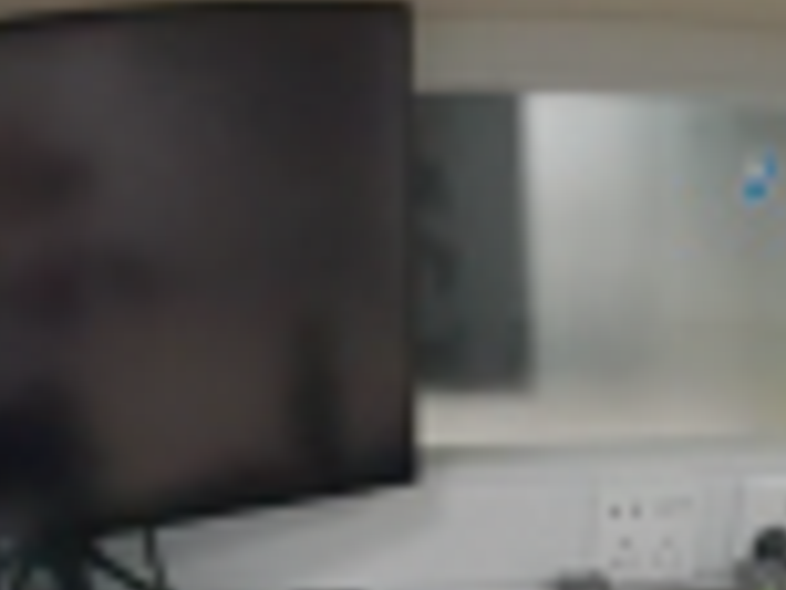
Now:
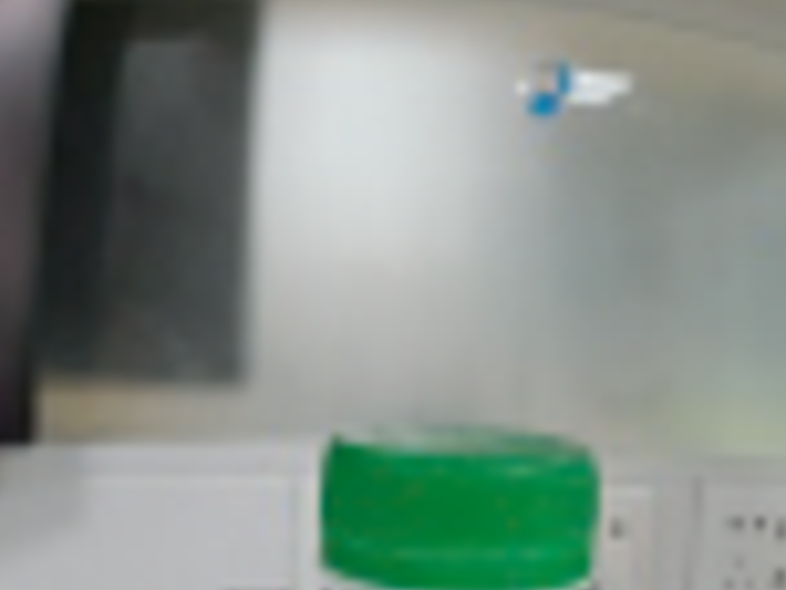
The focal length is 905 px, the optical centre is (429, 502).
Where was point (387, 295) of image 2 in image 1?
[645, 340]
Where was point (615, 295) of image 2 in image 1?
out of view
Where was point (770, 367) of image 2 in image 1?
out of view
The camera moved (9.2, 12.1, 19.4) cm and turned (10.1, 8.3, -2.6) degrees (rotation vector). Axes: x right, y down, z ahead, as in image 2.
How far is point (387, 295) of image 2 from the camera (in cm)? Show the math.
In image 1: (645, 340)
Lens distortion: small
With the camera's turn undone = (645, 340) rotated by (-10.1, -8.3, 2.6) degrees = (511, 510)
Shift in y = 510 − 295 = 215 px
Pixels from centre = 510 − 502 = 8 px
Depth = (focal length × move down − pixels from centre × move ahead) / shift = (905 × 12.1 − 8 × 19.4) / 215 = (10950.5 − 155.2) / 215 = 10795.3 / 215 = 50.2 cm
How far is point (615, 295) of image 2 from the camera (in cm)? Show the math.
In image 1: out of view, so can't triangulate
Depth by eye ≈ 52.6 cm
